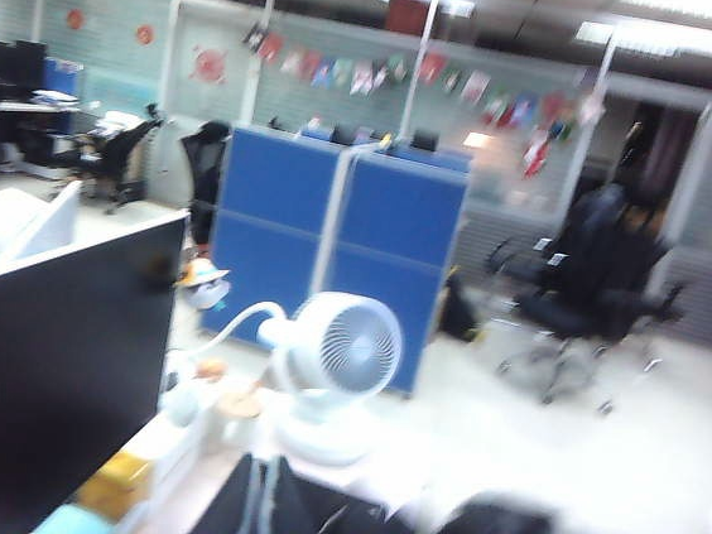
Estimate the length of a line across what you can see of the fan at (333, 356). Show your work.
True size ≈ 33.4 cm
Edges: (322, 293), (353, 461)
Apparent size = √((353 - 322)² + (461 - 293)²) = 171 px
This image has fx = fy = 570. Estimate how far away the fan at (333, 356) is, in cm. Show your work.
Depth = focal length × true size / apparent size = 570 × 33.4 / 171 = 111.3 cm
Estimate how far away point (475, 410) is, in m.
2.98
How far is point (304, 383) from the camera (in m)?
1.13
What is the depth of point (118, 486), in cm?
80.6
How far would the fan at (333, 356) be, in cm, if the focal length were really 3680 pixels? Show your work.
Depth = focal length × true size / apparent size = 3680 × 33.4 / 171 = 718.8 cm
